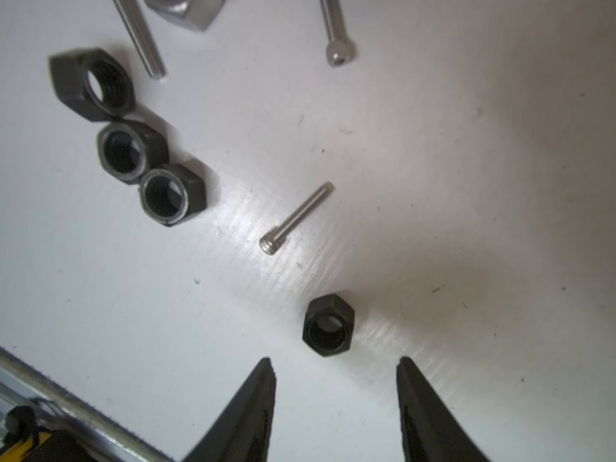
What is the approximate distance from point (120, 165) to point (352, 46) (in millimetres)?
97

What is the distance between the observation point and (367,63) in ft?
0.292

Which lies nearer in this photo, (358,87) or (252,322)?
(358,87)

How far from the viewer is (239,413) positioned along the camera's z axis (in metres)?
0.069

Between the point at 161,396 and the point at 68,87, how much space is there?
0.442 feet

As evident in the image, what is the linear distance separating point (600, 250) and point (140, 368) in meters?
0.212

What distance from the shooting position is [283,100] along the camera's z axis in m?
0.098

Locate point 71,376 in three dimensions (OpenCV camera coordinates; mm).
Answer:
(-124, 72, 153)

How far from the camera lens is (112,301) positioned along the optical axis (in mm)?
136

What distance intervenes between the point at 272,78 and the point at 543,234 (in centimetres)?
11.7

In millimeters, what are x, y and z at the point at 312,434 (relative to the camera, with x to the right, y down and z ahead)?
(3, 96, 133)

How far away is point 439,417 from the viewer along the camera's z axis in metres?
0.064

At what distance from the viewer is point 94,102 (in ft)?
0.311

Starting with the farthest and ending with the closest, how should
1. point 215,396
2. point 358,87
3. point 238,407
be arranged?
point 215,396 > point 358,87 > point 238,407

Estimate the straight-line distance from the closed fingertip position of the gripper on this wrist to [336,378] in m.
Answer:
0.033

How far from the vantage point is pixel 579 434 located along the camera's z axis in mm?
106

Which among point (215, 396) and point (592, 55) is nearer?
point (592, 55)

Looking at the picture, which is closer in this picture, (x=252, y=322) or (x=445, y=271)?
(x=445, y=271)

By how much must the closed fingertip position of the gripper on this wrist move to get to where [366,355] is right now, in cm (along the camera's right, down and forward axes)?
(1.8, 0.5, 2.2)

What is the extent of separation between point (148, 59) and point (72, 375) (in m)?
0.155

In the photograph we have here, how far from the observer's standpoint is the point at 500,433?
0.113 metres

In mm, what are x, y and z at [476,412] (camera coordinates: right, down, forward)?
(77, 79, 113)

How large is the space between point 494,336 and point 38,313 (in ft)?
0.716

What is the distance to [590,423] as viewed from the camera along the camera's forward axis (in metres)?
0.104

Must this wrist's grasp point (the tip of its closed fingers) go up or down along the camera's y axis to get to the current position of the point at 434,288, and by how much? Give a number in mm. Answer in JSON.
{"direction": "up", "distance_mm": 26}

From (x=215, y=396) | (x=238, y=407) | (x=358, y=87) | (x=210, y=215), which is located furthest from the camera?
(x=215, y=396)

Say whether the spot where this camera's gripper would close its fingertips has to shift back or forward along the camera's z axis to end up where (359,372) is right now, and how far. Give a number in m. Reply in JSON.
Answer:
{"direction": "forward", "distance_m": 0.025}
